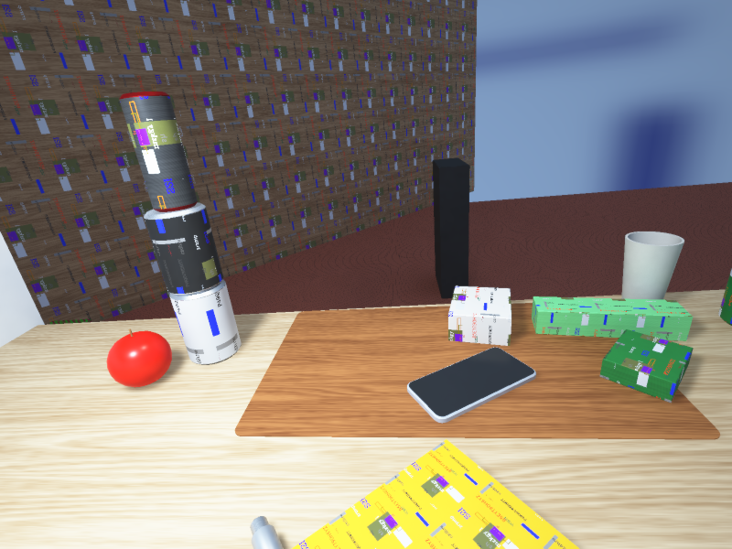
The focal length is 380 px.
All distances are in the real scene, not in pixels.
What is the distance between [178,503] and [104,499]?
0.08 m

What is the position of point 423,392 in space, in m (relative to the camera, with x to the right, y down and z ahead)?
(0.065, 0.135, 0.433)

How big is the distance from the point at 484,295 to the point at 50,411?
599mm

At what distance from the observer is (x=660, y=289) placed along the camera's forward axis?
537 mm

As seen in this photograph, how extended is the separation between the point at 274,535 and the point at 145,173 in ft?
1.33

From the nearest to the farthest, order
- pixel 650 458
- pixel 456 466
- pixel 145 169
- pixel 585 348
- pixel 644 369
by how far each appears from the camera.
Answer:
pixel 456 466 → pixel 650 458 → pixel 644 369 → pixel 145 169 → pixel 585 348

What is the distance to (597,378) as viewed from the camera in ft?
1.45

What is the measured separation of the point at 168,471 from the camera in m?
0.38

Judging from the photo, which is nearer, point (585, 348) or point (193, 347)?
point (585, 348)

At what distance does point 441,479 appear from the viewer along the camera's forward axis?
11.97 inches

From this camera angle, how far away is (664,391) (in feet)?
1.30

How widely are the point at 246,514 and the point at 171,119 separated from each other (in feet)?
1.40

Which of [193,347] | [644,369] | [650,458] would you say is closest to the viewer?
[650,458]

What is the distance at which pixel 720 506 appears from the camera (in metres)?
0.30

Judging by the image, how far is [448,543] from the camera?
25.9 centimetres

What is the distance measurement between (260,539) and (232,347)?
30.4cm

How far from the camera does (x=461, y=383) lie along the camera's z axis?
1.449 ft

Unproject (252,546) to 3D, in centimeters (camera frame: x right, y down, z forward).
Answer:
(-8.6, 20.8, 29.0)

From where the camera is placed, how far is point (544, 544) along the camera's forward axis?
0.25m

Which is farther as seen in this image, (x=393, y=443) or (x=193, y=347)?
(x=193, y=347)

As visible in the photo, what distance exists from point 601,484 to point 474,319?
0.23 meters

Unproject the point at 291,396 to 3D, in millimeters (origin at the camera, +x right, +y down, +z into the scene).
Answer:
(-91, 148, 461)

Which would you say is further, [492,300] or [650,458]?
[492,300]
